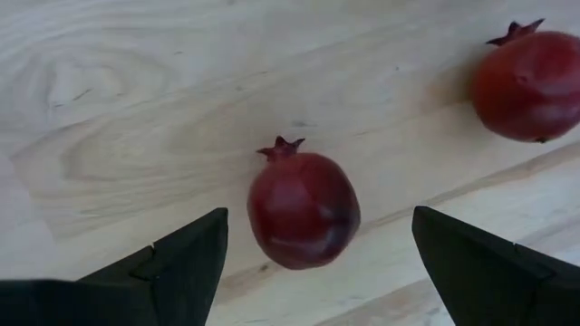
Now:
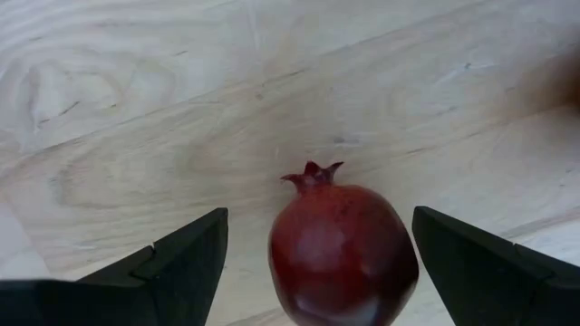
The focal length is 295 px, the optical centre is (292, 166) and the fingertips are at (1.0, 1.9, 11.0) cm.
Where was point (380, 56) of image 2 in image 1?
[332, 59]
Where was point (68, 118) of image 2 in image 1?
[79, 103]
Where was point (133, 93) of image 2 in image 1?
[136, 84]
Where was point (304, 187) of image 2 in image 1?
[274, 157]
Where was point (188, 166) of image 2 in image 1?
[179, 143]
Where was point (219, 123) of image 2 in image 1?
[207, 109]
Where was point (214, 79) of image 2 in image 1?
[203, 74]
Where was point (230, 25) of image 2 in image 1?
[217, 32]
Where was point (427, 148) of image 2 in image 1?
[369, 132]
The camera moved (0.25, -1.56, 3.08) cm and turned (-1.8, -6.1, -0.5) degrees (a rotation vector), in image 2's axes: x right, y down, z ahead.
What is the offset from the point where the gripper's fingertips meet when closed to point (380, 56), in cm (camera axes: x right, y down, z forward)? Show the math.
Same point in image 1: (332, 59)
Lens distortion: small
Without the rotation = (332, 59) rotated by (1.8, 6.1, 0.5) degrees = (366, 47)
Shift in x = 366 − 380 = -14 px
Pixels from centre = 366 − 292 = 74 px
Depth = (focal length × move right − pixels from centre × move ahead) / shift = (295 × 0.25 − 74 × 3.08) / (-14) = (73.75 − 227.92) / (-14) = -154.17 / (-14) = 11.0 cm
Right of the camera = (x − centre x) × depth / focal length = (380 − 292) × 11.0 / 295 = 3.3 cm
Down from the camera = (y − centre y) × depth / focal length = (56 − 166) × 11.0 / 295 = -4.1 cm
Offset = (right, down, depth) − fingertips = (3.3, -4.1, 11.0) − (1.0, 1.9, 11.0) = (2.3, -6.0, 0.0) cm
Between the fingers? no
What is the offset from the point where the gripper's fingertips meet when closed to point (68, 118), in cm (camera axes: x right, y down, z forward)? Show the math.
Same point in image 1: (79, 103)
Lens distortion: small
Without the rotation = (79, 103) rotated by (1.8, 6.1, 0.5) degrees = (123, 96)
Shift in x = 123 − 68 = 55 px
Pixels from centre = 123 − 292 = -169 px
Depth = (focal length × move right − pixels from centre × move ahead) / shift = (295 × 0.25 − (-169) × 3.08) / 55 = (73.75 − (-520.52)) / 55 = 594.27 / 55 = 10.8 cm
Right of the camera = (x − centre x) × depth / focal length = (68 − 292) × 10.8 / 295 = -8.2 cm
Down from the camera = (y − centre y) × depth / focal length = (118 − 166) × 10.8 / 295 = -1.8 cm
Offset = (right, down, depth) − fingertips = (-8.2, -1.8, 10.8) − (1.0, 1.9, 11.0) = (-9.2, -3.7, -0.2) cm
Between the fingers? no
